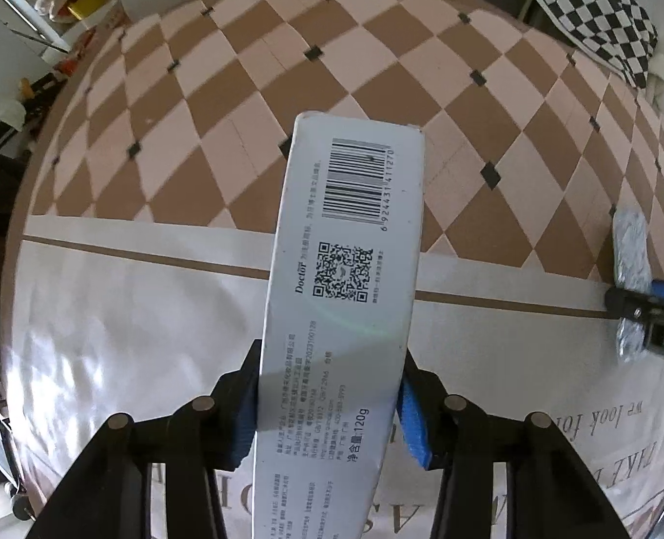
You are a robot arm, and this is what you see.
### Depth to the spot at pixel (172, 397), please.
0.166 metres.

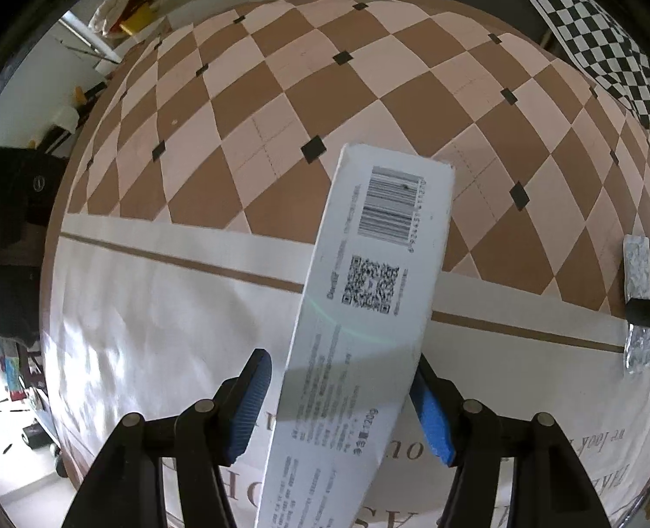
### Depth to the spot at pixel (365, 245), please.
0.096 metres.

